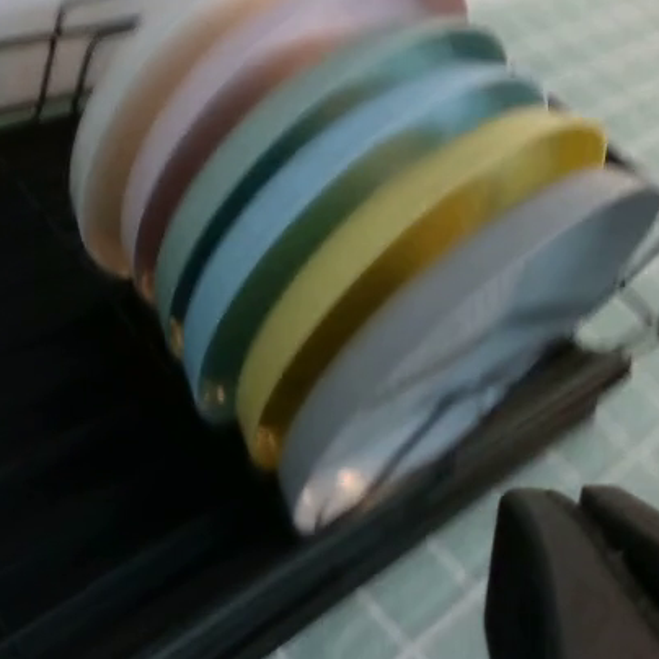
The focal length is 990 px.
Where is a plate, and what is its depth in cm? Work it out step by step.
Position in the image: (511, 157)
Edges: (237, 410), (556, 113)
Span in pixels = sqrt((556 - 237)**2 + (410 - 113)**2) = 436 px
Physical span ~ 15.6 cm
Distance from the camera = focal length * physical span / span in pixels = 990 * 15.6 / 436 = 35.4 cm
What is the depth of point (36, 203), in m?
0.522
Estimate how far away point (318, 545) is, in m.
0.380
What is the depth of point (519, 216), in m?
0.322
